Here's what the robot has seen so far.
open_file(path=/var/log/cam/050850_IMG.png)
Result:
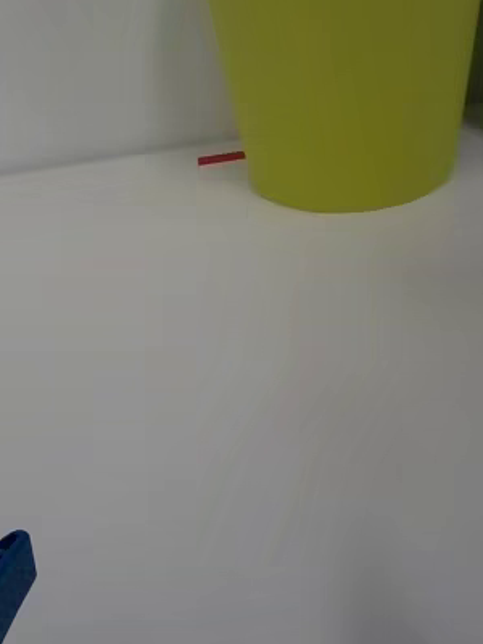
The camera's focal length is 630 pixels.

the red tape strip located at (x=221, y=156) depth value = 56 cm
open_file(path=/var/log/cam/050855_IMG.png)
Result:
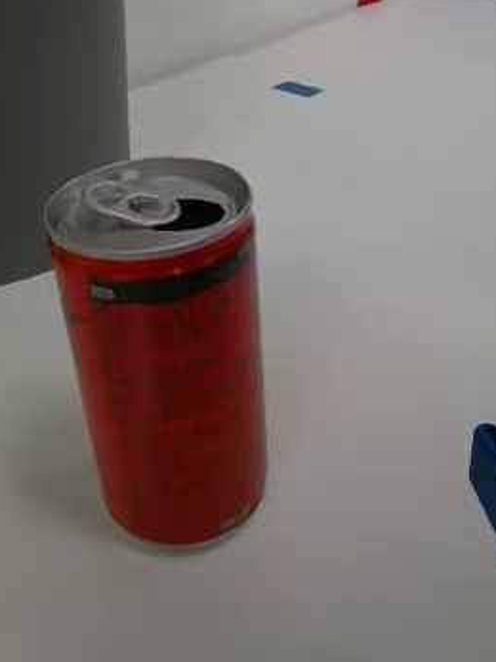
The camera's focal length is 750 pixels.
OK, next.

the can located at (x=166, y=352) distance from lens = 18 cm
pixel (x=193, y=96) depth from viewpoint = 55 cm
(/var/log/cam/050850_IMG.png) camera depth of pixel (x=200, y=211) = 48 cm
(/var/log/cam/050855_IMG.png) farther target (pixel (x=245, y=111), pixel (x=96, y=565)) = Pixel (x=245, y=111)
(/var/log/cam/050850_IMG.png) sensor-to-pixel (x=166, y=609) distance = 21 cm
